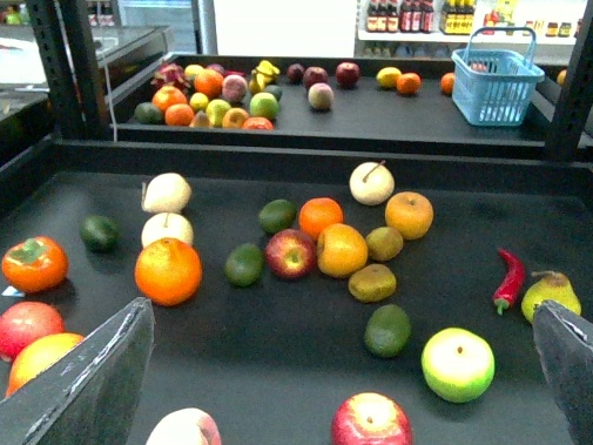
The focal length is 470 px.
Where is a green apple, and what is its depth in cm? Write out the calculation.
Location: (457, 363)
Endpoints: (441, 397), (474, 332)
Size in the image = √((474 − 441)² + (397 − 332)²) = 73 px
Actual size ≈ 8.7 cm
Distance from the camera = focal length × actual size ÷ size in the image = 470 × 8.7 ÷ 73 = 56.0 cm
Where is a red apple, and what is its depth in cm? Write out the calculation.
Location: (371, 436)
Endpoints: (331, 438), (412, 438)
Size in the image = 412 − 331 = 81 px
Actual size ≈ 8.0 cm
Distance from the camera = focal length × actual size ÷ size in the image = 470 × 8.0 ÷ 81 = 46.4 cm
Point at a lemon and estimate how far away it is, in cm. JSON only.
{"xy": [388, 78], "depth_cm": 180.8}
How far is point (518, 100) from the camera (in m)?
1.403
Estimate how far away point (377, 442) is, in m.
0.445
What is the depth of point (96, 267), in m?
0.768
